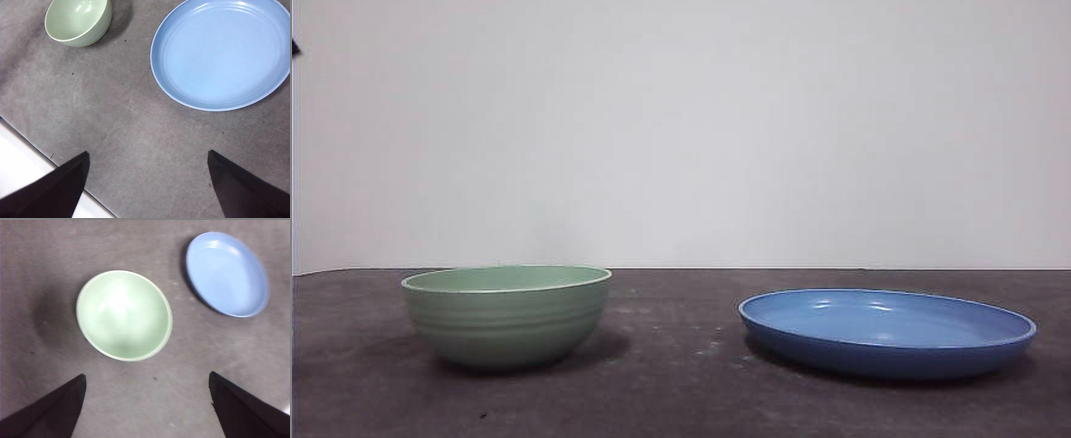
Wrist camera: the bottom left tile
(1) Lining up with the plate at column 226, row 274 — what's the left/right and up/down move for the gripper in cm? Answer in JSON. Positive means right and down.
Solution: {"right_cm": 17.3, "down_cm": -2.5}
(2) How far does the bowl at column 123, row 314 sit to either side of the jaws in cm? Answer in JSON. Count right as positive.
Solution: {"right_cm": -4.3}
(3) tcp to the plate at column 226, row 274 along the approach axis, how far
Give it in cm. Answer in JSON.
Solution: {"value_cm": 36.8}
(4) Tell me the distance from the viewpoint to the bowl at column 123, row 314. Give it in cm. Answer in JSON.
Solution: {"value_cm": 34.9}
